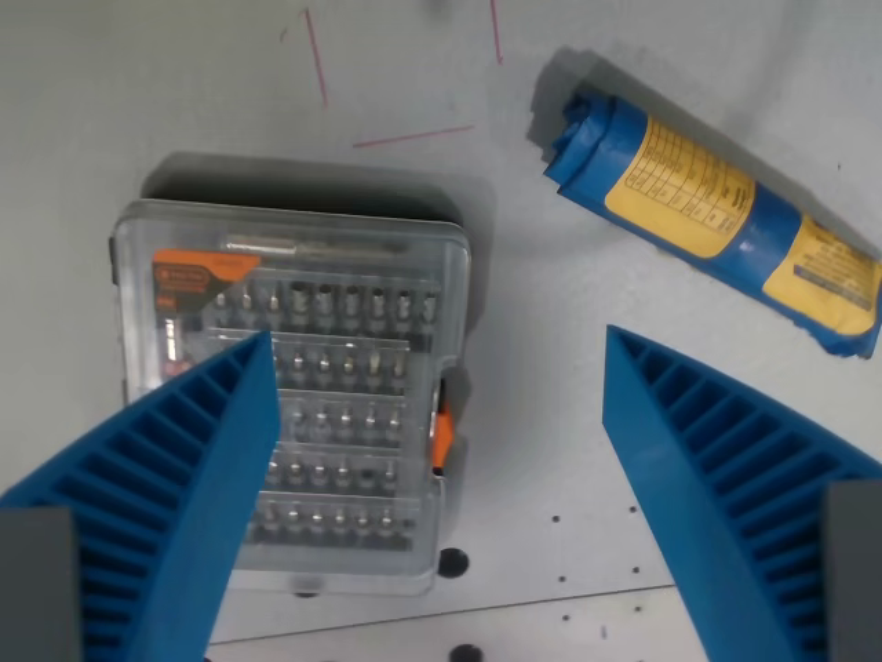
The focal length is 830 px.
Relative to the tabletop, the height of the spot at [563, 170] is 2.1 centimetres.
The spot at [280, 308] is 1.9 centimetres above the tabletop.
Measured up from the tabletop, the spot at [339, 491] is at 1.8 centimetres.
